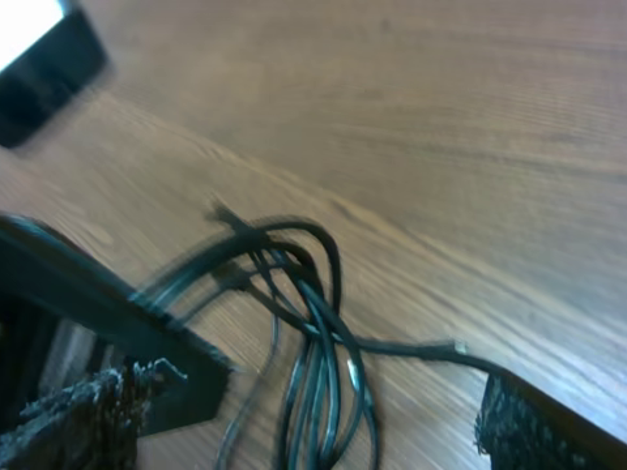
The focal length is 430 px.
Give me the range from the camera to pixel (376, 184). 14.9 in
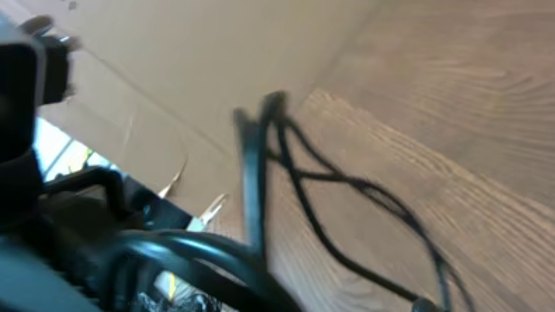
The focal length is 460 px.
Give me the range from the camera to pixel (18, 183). 6.3 in
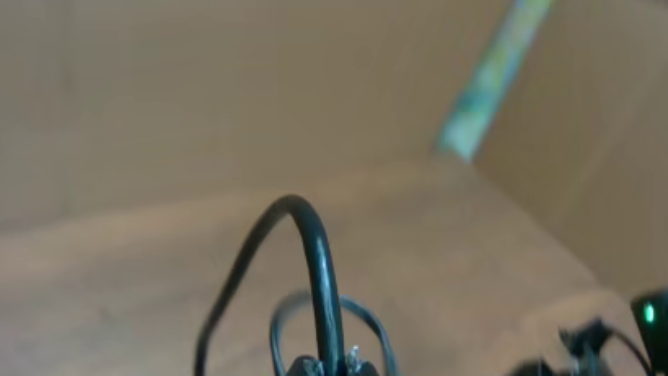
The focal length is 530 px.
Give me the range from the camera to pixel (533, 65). 37.1 in
